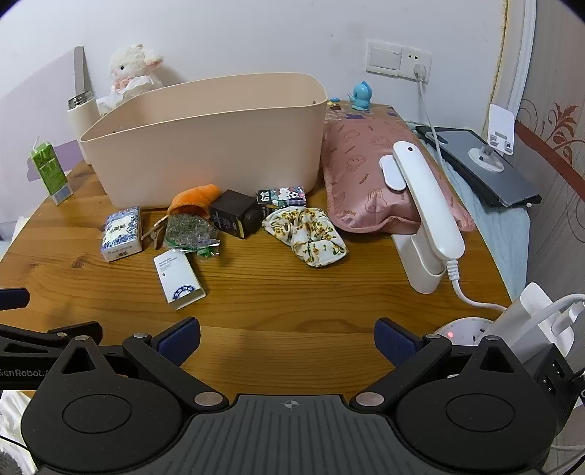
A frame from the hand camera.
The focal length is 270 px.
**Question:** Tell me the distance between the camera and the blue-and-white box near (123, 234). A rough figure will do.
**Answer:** 26 cm

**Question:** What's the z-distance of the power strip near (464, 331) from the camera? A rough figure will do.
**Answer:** 17 cm

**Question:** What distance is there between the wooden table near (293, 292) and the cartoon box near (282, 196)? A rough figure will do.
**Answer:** 11 cm

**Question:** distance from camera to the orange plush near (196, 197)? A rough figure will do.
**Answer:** 26 cm

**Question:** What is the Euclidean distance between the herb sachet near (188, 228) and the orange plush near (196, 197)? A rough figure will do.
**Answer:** 3 cm

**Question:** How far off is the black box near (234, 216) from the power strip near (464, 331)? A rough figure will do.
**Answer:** 23 cm

